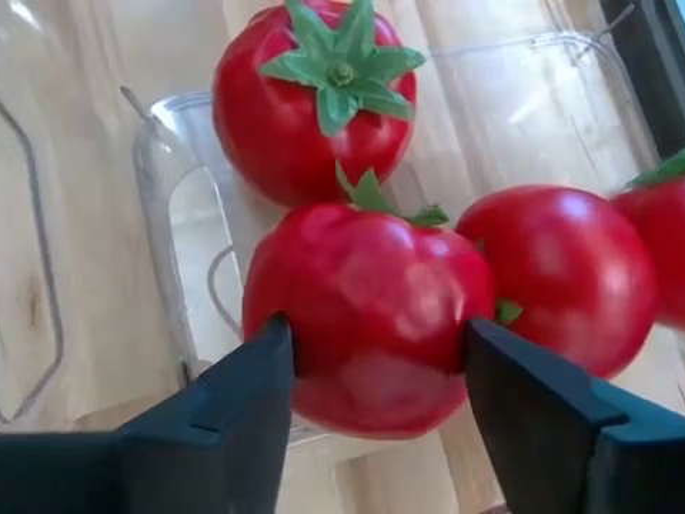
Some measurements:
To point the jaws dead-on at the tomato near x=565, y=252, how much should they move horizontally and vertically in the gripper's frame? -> right 5.1 centimetres; up 1.2 centimetres
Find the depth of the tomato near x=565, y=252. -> 12.9 centimetres
